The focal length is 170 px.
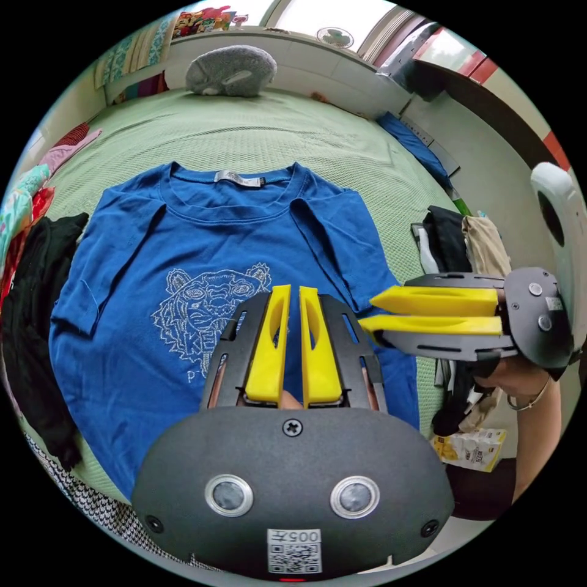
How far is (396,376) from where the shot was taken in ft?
0.734

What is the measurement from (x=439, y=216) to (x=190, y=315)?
481mm

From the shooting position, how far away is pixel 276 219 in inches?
9.52

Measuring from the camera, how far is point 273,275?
0.217m

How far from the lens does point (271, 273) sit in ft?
0.713

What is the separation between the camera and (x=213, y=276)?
0.191 m

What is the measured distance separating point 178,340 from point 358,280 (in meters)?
0.251

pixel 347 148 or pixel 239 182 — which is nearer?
pixel 239 182

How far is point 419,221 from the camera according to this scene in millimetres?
382

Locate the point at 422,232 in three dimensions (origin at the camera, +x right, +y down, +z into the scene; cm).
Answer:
(28.6, -14.8, 30.8)

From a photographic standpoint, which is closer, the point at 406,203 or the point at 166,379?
the point at 166,379

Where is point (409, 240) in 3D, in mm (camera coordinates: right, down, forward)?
(258, -129, 326)

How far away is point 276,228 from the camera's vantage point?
0.238 meters

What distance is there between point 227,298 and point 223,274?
3.1 centimetres

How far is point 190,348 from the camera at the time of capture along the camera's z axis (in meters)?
0.163

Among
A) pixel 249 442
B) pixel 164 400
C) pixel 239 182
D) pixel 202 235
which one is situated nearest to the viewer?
pixel 249 442

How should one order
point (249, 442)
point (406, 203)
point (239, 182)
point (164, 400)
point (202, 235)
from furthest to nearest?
point (406, 203) > point (239, 182) > point (202, 235) > point (164, 400) > point (249, 442)

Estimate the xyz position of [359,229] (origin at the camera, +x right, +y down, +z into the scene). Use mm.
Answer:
(115, -123, 284)

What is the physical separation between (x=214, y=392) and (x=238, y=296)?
0.472 feet

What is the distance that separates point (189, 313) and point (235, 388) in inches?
5.72

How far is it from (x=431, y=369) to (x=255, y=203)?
17.04 inches

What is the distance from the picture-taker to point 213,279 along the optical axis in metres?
0.190

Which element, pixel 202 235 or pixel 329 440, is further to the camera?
pixel 202 235
